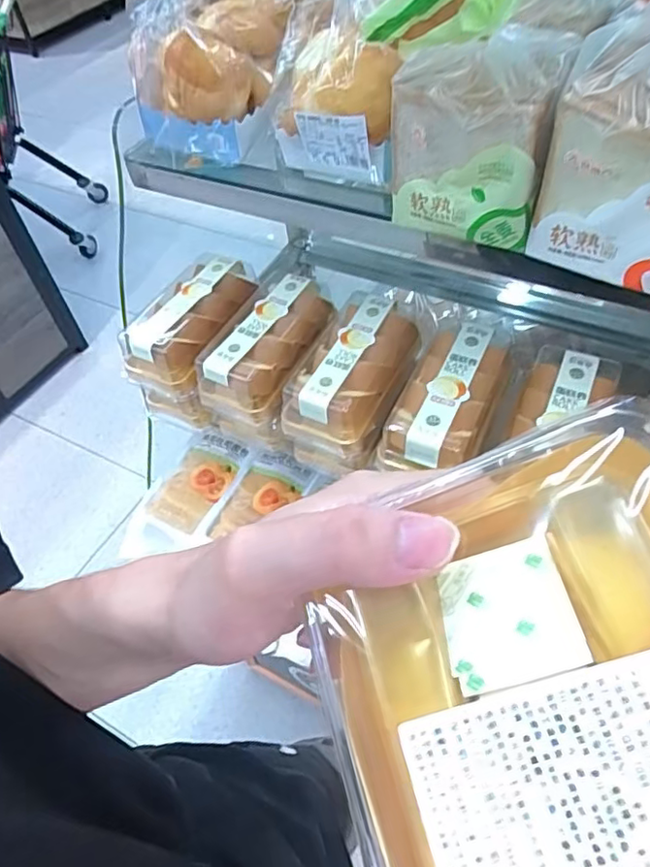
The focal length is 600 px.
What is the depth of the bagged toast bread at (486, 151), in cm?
50.1
